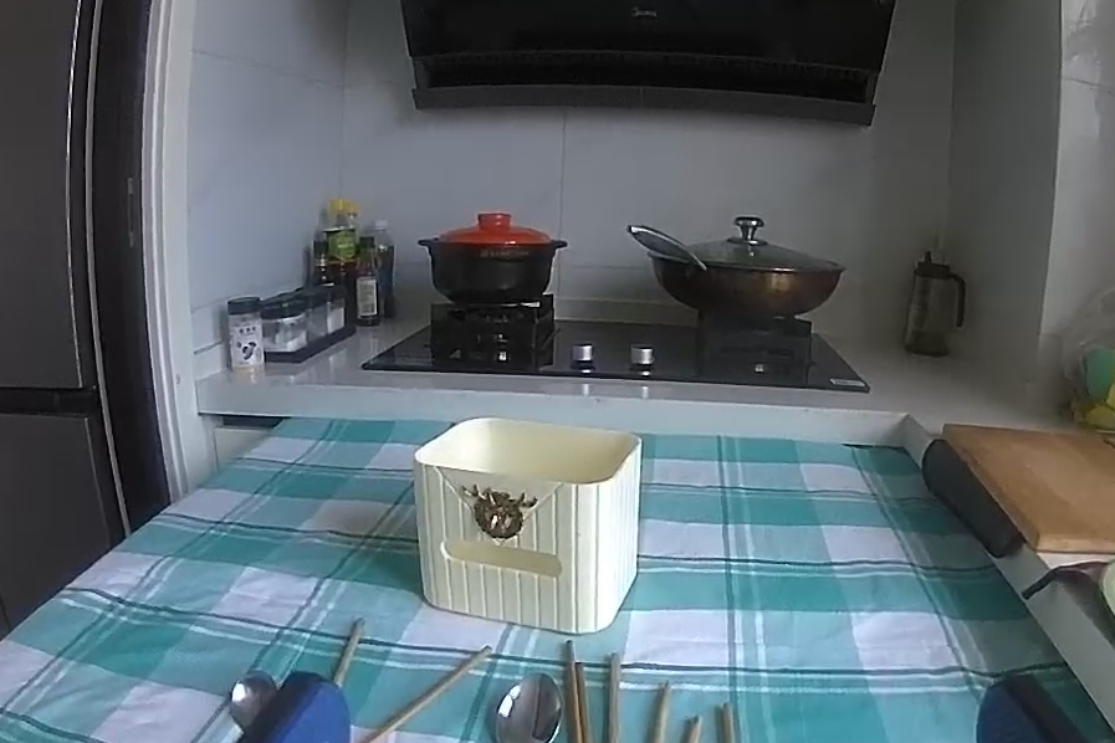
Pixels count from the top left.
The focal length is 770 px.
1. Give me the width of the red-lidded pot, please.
8.1 inches
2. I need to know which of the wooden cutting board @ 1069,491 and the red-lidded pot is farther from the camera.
the red-lidded pot
